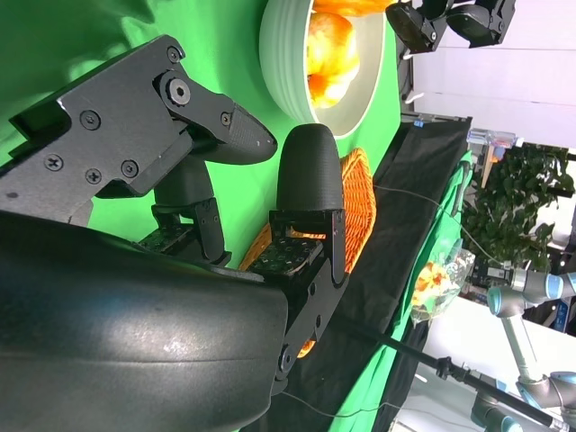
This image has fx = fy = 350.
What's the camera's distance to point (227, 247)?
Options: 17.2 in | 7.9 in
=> 17.2 in
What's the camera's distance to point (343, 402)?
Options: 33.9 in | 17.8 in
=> 33.9 in
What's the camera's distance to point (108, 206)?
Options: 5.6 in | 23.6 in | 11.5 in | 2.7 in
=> 11.5 in
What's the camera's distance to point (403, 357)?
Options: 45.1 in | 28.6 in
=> 45.1 in
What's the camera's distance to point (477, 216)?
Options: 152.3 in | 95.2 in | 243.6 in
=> 152.3 in
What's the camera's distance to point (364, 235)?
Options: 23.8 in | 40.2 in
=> 23.8 in
